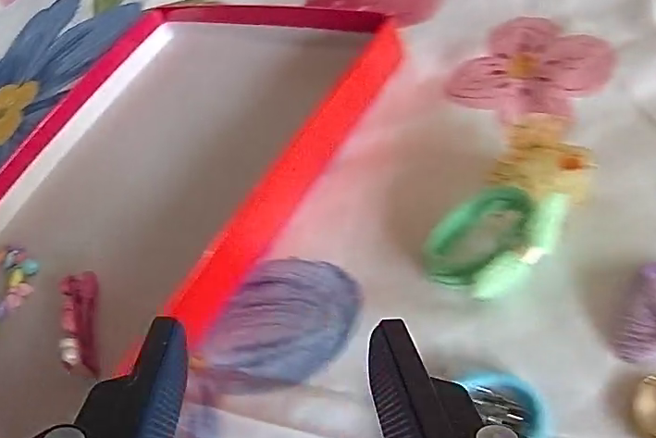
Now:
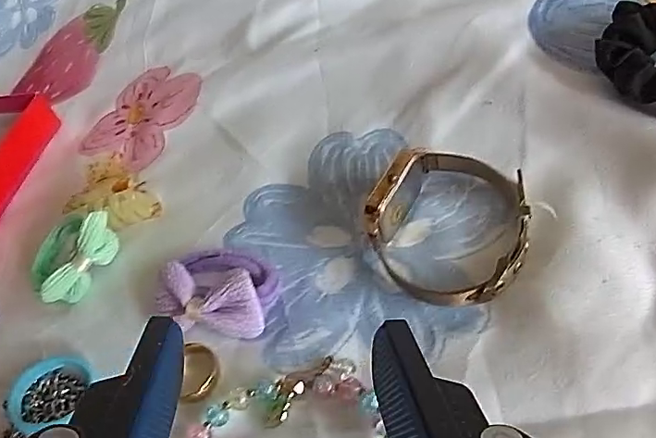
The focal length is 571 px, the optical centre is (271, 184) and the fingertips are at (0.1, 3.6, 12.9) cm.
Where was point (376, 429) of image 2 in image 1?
out of view
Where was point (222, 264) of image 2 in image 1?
out of view
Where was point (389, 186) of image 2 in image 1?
out of view
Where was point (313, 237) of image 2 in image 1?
out of view
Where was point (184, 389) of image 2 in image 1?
[651, 426]
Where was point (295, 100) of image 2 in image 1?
out of view
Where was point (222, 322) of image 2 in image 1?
out of view
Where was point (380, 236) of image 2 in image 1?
out of view
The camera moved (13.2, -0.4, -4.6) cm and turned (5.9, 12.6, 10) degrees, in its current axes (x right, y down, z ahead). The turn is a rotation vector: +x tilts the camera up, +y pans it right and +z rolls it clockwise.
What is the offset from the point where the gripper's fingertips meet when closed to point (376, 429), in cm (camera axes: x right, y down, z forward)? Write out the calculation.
In image 1: out of view, so can't triangulate
Estimated depth ≈ 16.1 cm
Right of the camera ≈ 3.2 cm
Down from the camera ≈ 7.5 cm
From the fingertips = (right, down, depth) - fingertips = (3.2, 7.5, 16.1) - (0.1, 3.6, 12.9) = (3.1, 3.9, 3.2) cm
Would closing now pinch that exact spot? no
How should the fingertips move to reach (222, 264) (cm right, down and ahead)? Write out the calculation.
In image 1: out of view, so can't triangulate
Estimated depth ≈ 21.8 cm
Right of the camera = (x - centre x) * depth / focal length = (222 - 271) * 21.8 / 571 = -1.9 cm
Down from the camera = (y - centre y) * depth / focal length = (264 - 184) * 21.8 / 571 = 3.1 cm
From the fingertips = (right, down, depth) - fingertips = (-1.9, 3.1, 21.8) - (0.1, 3.6, 12.9) = (-2.0, -0.5, 8.9) cm
Would closing now pinch that exact spot? no
